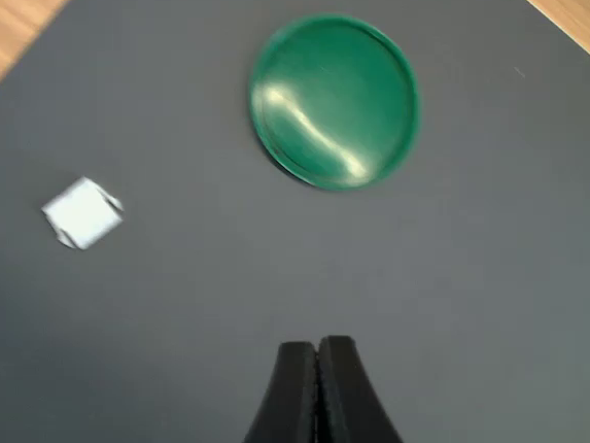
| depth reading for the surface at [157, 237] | 30.4cm |
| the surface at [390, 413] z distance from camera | 31.9cm |
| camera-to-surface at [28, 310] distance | 29.2cm |
